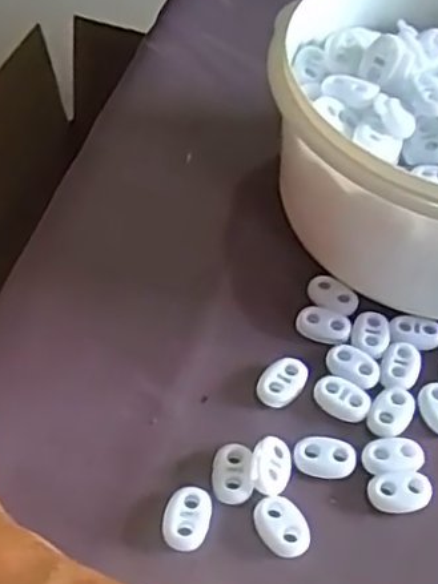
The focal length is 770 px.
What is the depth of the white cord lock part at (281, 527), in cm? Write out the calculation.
Edge pixels: (282, 496), (282, 559)
Actual size: about 2.1 cm
Apparent size = 559 - 496 = 63 px
Depth = focal length * actual size / apparent size = 770 * 2.1 / 63 = 25.7 cm
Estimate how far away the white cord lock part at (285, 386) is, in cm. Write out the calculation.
Edge pixels: (299, 360), (263, 405)
Actual size: about 2.2 cm
Apparent size = sqrt((299 - 263)^2 + (405 - 360)^2) = 58 px
Depth = focal length * actual size / apparent size = 770 * 2.2 / 58 = 29.2 cm
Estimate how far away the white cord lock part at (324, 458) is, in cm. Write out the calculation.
Edge pixels: (292, 458), (357, 458)
Actual size: about 2.3 cm
Apparent size = 357 - 292 = 65 px
Depth = focal length * actual size / apparent size = 770 * 2.3 / 65 = 27.2 cm
